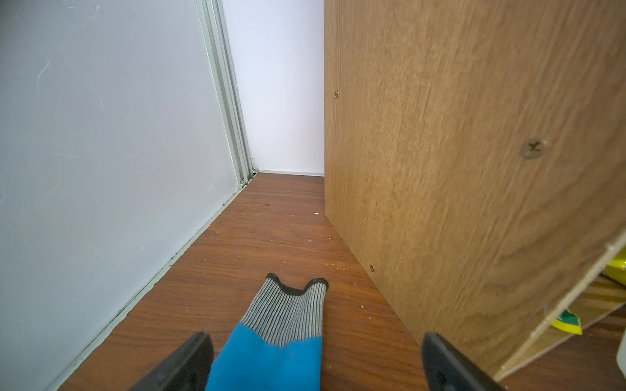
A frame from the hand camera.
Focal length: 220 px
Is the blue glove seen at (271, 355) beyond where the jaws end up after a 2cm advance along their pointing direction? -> Yes.
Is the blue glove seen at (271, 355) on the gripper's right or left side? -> left
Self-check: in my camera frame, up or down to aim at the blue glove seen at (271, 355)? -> down
